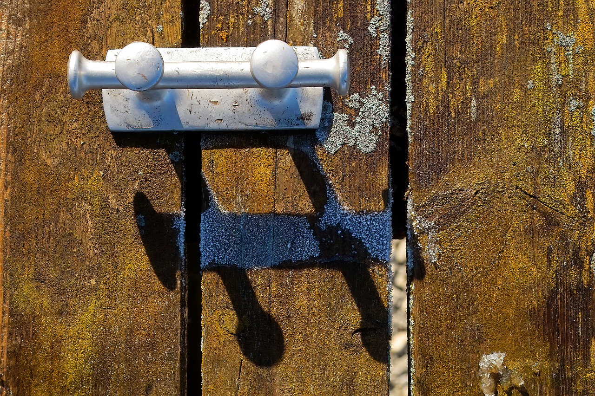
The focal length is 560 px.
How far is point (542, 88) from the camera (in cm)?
41.2
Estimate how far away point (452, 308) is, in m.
0.414
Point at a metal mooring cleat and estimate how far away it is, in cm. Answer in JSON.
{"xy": [210, 87], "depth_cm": 35.9}
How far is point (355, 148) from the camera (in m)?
0.407
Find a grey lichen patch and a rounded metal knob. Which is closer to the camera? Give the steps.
Grey lichen patch: pixel (362, 122), depth ≈ 40.8 cm
Rounded metal knob: pixel (139, 67), depth ≈ 34.0 cm
Comparison: 34.0 < 40.8
Closer to the camera: rounded metal knob
